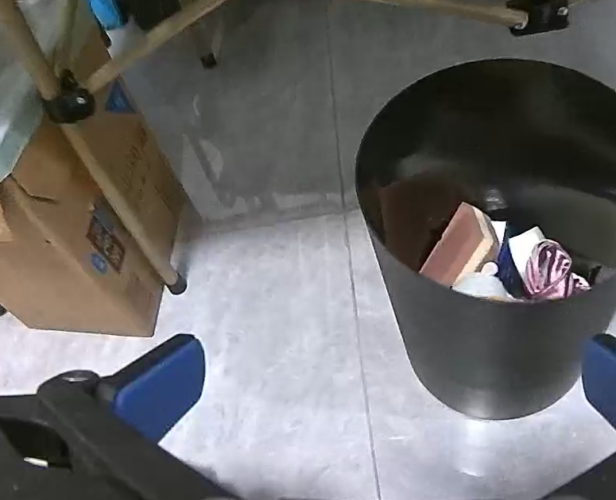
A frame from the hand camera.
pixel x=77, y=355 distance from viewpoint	70.7 cm
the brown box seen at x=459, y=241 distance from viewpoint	56.7 cm
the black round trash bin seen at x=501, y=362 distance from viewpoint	41.0 cm
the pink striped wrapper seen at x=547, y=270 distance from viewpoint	51.2 cm
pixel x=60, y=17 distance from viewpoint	49.7 cm
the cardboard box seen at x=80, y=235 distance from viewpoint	55.9 cm
